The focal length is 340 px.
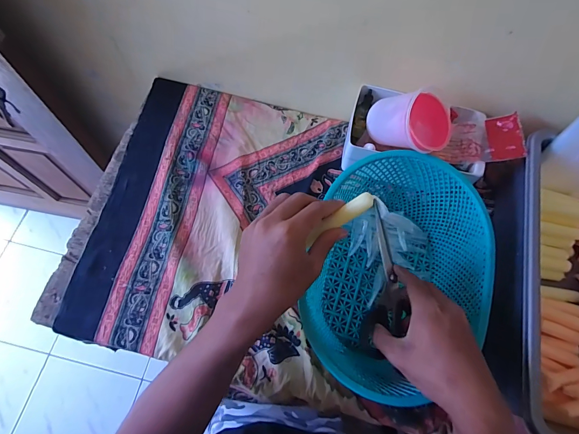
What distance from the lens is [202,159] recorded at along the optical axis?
21.66 inches

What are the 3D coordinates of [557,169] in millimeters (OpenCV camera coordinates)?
(376, -67, 475)

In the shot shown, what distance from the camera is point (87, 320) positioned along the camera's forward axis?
1.470ft

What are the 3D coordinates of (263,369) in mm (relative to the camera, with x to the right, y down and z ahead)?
(-34, 203, 443)

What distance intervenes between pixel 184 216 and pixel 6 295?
105.3cm

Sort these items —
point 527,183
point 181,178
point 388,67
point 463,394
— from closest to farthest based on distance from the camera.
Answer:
1. point 463,394
2. point 527,183
3. point 388,67
4. point 181,178

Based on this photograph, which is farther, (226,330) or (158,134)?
(158,134)

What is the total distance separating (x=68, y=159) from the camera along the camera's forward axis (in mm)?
788

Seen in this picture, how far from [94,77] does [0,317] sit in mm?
987

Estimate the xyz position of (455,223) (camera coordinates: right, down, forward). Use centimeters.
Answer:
(23.1, 0.9, 47.1)

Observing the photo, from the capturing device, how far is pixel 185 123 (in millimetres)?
574

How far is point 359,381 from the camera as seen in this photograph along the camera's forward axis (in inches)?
14.37

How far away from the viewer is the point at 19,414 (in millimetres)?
957

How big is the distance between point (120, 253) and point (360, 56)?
1.475 feet

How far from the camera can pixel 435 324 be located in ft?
1.092

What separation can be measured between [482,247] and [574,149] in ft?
0.588

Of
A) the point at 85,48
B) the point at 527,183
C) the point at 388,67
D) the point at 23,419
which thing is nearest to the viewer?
the point at 527,183

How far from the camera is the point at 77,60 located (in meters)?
0.621

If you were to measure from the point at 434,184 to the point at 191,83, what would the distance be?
446 mm

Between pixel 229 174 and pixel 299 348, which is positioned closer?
pixel 299 348

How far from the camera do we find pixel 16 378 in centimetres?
98.3

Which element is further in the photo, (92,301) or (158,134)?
(158,134)

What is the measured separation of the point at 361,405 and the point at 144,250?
36.9 centimetres
